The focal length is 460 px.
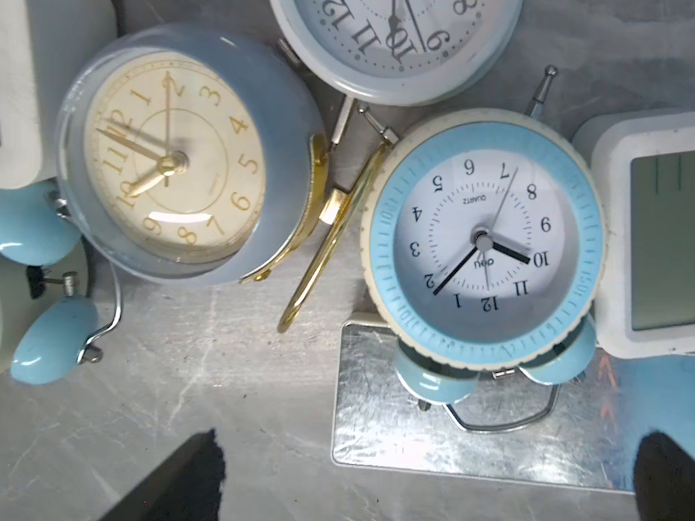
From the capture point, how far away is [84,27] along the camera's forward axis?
0.17 m

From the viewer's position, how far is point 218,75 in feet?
0.48

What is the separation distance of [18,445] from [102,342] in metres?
0.08

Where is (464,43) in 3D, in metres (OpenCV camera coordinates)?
(0.037, -0.064, 0.134)

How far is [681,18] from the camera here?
15.2 centimetres

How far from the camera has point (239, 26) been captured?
18.8 centimetres

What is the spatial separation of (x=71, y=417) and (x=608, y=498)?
27.3 cm

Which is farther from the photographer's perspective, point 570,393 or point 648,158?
point 570,393

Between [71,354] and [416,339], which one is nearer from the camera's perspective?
[416,339]

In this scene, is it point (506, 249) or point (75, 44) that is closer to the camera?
point (506, 249)

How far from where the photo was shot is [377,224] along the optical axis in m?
0.15

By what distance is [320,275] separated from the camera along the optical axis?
0.22 m

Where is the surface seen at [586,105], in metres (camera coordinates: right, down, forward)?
(0.099, -0.060, 0.170)

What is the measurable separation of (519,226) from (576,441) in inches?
4.05

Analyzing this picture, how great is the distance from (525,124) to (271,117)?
0.270 feet

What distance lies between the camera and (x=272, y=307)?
0.23 m

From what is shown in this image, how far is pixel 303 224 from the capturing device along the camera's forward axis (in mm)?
169

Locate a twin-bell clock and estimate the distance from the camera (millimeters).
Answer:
(485, 237), 145 millimeters
